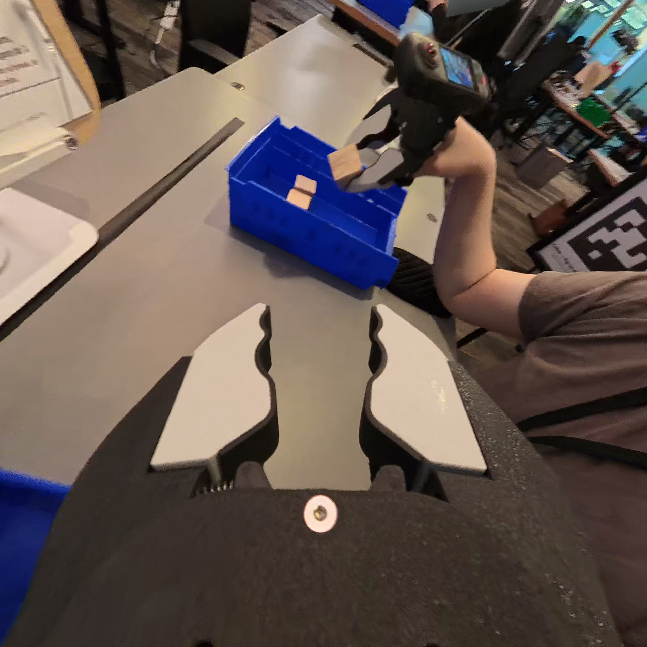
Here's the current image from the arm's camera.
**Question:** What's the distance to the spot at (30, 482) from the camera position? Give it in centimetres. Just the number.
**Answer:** 16.4

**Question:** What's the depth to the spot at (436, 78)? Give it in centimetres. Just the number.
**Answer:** 24.5

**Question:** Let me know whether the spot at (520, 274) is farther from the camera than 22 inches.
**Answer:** no

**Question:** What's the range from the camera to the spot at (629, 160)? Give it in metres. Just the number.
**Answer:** 3.725

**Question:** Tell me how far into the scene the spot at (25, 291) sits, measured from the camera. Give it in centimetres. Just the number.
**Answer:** 29.7

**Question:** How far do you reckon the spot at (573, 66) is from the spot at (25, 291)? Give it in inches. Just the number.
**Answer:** 231.1

